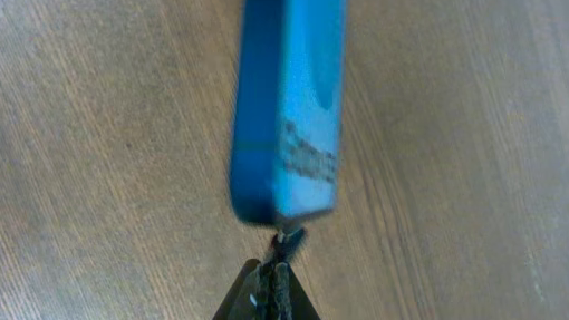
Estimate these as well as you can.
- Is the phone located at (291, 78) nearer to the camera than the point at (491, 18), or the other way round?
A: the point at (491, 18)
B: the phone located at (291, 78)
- B
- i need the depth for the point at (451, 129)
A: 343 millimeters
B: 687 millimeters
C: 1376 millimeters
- A
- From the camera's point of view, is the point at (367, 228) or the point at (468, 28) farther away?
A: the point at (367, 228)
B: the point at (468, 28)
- B
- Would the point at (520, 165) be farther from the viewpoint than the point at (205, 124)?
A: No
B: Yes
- B
